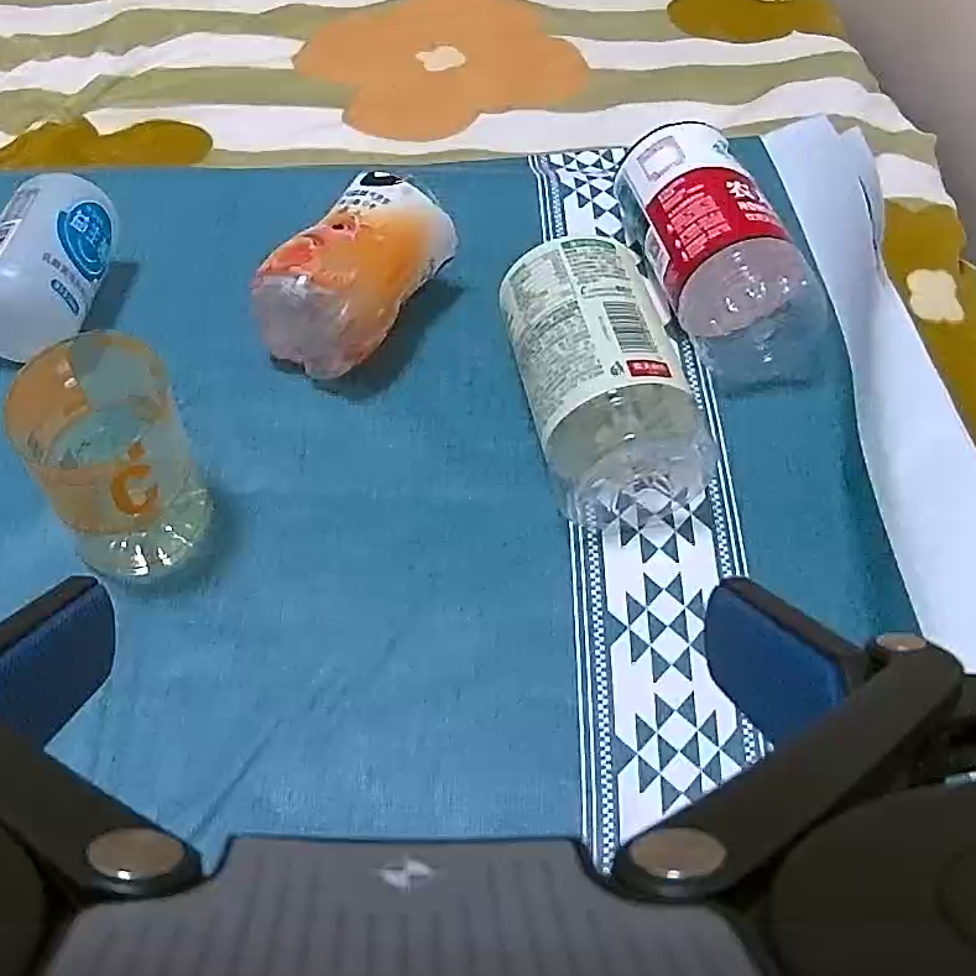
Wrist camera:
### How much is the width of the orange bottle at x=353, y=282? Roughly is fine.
Maybe 5 centimetres.

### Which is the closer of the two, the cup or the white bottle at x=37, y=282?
The cup, it seems.

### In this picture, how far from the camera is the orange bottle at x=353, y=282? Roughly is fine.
Depth: 37 centimetres.

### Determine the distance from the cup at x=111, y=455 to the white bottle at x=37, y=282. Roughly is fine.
Roughly 12 centimetres in a straight line.

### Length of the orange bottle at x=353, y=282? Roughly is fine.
I make the orange bottle at x=353, y=282 about 10 centimetres.

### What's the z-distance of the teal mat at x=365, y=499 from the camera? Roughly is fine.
I'd say 36 centimetres.

